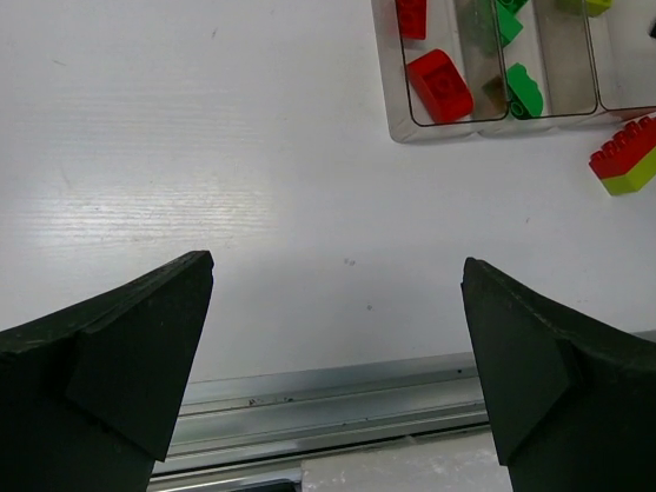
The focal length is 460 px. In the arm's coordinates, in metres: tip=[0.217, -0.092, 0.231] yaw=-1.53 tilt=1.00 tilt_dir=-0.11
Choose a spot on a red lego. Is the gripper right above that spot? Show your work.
Red lego: at (436, 79)
Spot straight below the gripper: (284, 263)
Gap right in the picture ≈ 0.117 m
Gap up in the picture ≈ 0.149 m
Picture right, in the arm's axes = (cos(yaw), sin(yaw)) = (cos(-1.53), sin(-1.53)) = (0.041, -0.999)
Picture up, in the arm's axes = (-sin(yaw), cos(yaw)) = (0.999, 0.041)
Move = gap right × picture right + gap up × picture up = 0.117 × (0.041, -0.999) + 0.149 × (0.999, 0.041) = (0.154, -0.111) m
New position = tip + move = (0.217, -0.092) + (0.154, -0.111) = (0.371, -0.203) m
Length of the move = √(0.154² + (-0.111)²) = 0.190 m
Lined up (within 0.02 m)? 0.190 ≥ 0.02, so no
